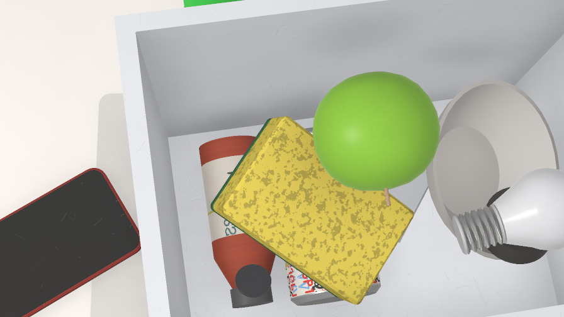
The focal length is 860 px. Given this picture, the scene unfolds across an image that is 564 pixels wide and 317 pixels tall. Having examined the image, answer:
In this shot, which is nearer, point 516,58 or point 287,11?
point 287,11

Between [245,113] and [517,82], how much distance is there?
218 millimetres

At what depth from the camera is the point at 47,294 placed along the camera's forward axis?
640mm

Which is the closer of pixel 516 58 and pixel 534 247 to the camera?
pixel 534 247

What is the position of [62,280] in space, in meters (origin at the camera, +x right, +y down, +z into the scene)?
(-0.164, 0.091, 0.643)

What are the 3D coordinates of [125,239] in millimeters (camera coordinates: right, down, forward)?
(-119, 61, 653)

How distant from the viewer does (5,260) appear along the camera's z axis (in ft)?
2.12

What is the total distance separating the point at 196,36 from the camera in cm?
48.8

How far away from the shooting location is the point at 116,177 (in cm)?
67.3

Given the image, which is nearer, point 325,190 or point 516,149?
point 325,190

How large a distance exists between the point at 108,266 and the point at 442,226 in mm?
258

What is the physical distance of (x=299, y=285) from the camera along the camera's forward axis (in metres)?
0.60

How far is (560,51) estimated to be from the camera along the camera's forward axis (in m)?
0.59

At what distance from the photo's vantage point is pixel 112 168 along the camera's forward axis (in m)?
0.67

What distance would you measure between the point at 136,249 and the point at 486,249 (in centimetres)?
25.9

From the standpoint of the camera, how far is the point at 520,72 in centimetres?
65.6

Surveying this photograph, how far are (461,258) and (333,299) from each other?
0.11m
